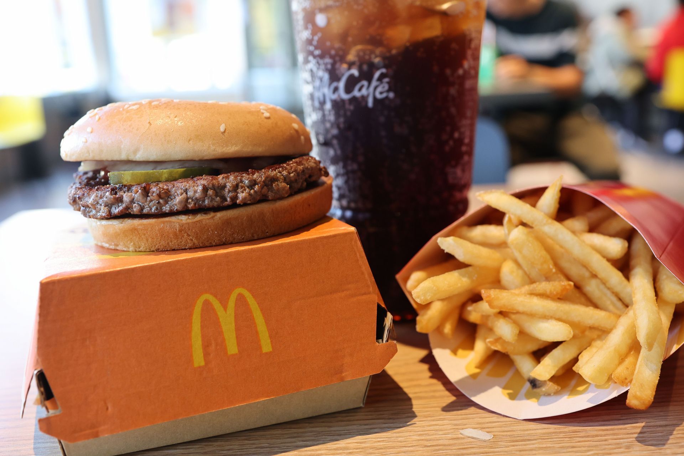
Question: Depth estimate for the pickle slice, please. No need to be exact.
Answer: 302 mm.

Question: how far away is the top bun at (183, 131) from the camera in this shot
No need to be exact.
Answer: 297 mm.

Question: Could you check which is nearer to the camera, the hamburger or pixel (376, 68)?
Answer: The hamburger.

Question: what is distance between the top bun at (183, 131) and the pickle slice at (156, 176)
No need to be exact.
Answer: 21 mm.

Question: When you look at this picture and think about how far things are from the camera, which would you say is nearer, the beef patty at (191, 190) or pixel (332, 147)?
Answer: The beef patty at (191, 190).

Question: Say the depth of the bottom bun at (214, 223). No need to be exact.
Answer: 298 mm.

